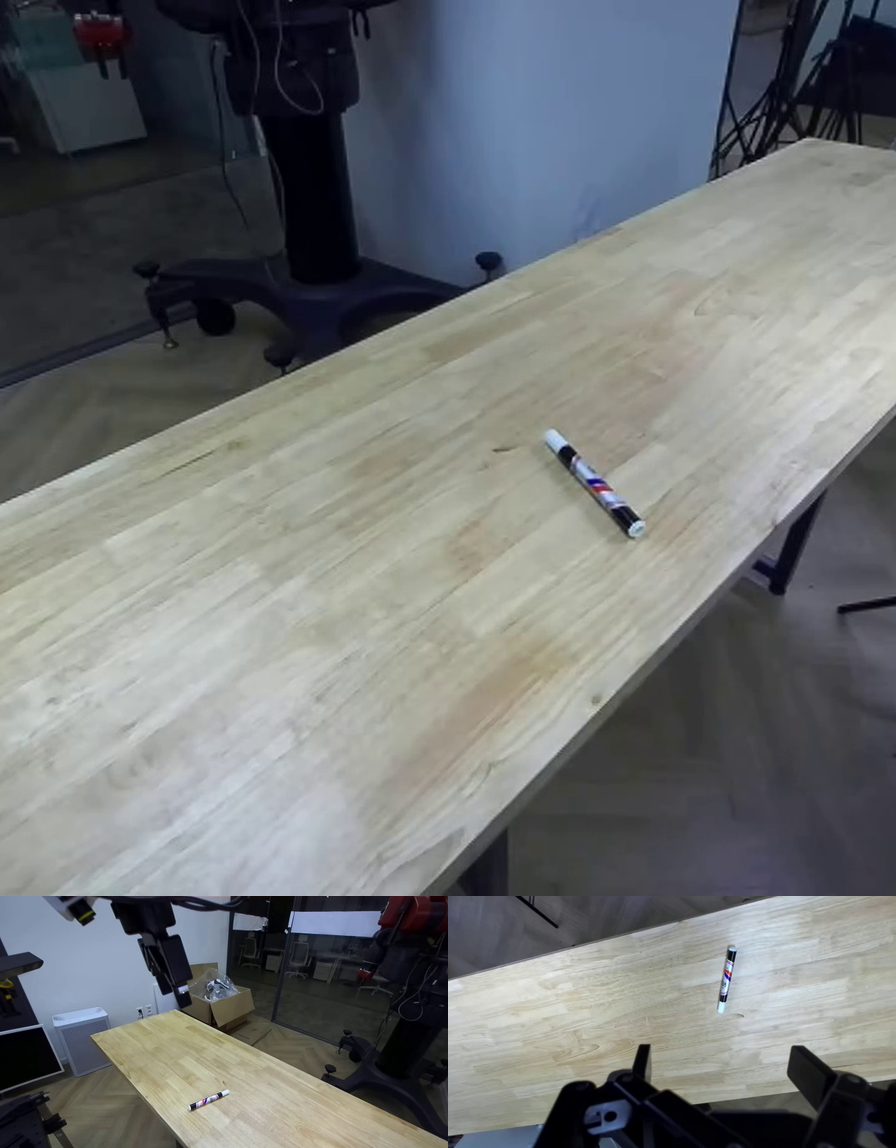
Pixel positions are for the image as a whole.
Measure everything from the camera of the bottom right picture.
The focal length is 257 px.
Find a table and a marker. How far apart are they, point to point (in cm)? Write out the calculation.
Table: at (588, 1001), depth ≈ 59.9 cm
Marker: at (727, 980), depth ≈ 53.6 cm
Offset in the image plane ≈ 31.3 cm
Depth offset = 59.9 - 53.6 = 6.3 cm
Straight-line distance = √(offset in the image plane² + depth offset²) = √(31.3² + 6.3²) = 31.9 cm
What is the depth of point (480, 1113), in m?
0.848
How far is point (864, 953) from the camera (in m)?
0.504
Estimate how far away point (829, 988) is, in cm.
54.6
